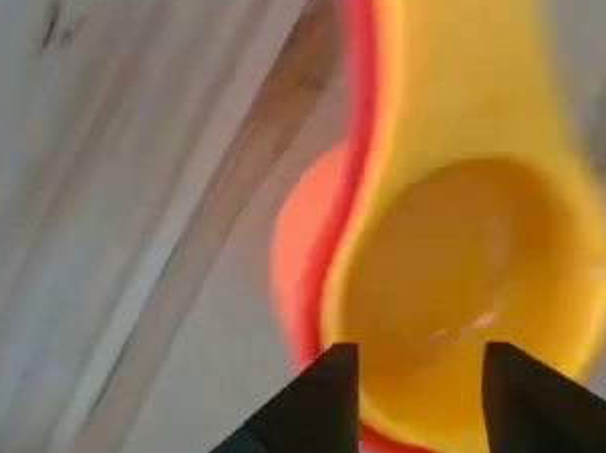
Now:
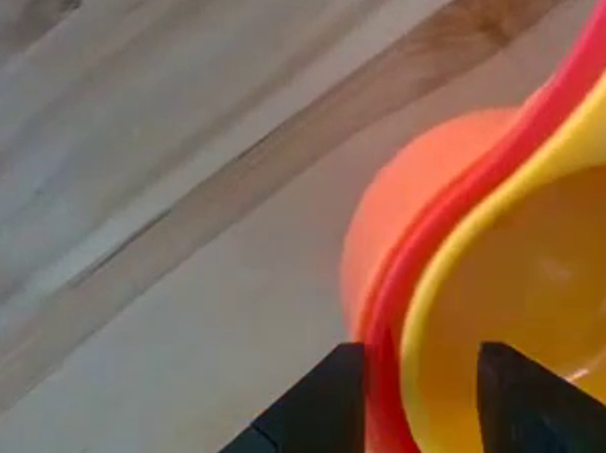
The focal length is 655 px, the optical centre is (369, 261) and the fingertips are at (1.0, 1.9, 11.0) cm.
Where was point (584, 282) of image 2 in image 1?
[459, 251]
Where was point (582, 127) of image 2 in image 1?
[390, 158]
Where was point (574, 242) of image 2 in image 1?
[439, 229]
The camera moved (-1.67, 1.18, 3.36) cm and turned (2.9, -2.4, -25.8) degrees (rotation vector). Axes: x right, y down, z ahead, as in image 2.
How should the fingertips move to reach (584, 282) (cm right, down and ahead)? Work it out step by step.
Same point in image 1: (459, 251)
Lens distortion: small
With the camera's turn undone = (459, 251) rotated by (-2.9, 2.4, 25.8) degrees = (474, 330)
Parallax in x = 474 - 584 = -110 px
Pixels from centre = 474 - 369 = 105 px
Depth = (focal length · move right - pixels from centre · move ahead) / parallax = (655 · (-1.67) - 105 · 3.36) / (-110) = (-1093.85 - 352.8) / (-110) = -1446.65 / (-110) = 13.2 cm
Right of the camera = (x - centre x) · depth / focal length = (584 - 369) · 13.2 / 655 = 4.3 cm
Down from the camera = (y - centre y) · depth / focal length = (282 - 261) · 13.2 / 655 = 0.4 cm
From the fingertips = (right, down, depth) - fingertips = (4.3, 0.4, 13.2) - (1.0, 1.9, 11.0) = (3.3, -1.5, 2.2) cm
Between the fingers? no
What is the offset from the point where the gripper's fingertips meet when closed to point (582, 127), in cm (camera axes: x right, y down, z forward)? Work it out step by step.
Same point in image 1: (390, 158)
Lens distortion: small
With the camera's turn undone = (390, 158) rotated by (-2.9, 2.4, 25.8) degrees = (452, 216)
Parallax in x = 452 - 582 = -130 px
Pixels from centre = 452 - 369 = 83 px
Depth = (focal length · move right - pixels from centre · move ahead) / parallax = (655 · (-1.67) - 83 · 3.36) / (-130) = (-1093.85 - 278.88) / (-130) = -1372.73 / (-130) = 10.6 cm
Right of the camera = (x - centre x) · depth / focal length = (582 - 369) · 10.6 / 655 = 3.4 cm
Down from the camera = (y - centre y) · depth / focal length = (127 - 261) · 10.6 / 655 = -2.2 cm
From the fingertips = (right, down, depth) - fingertips = (3.4, -2.2, 10.6) - (1.0, 1.9, 11.0) = (2.4, -4.1, -0.4) cm
Between the fingers? no
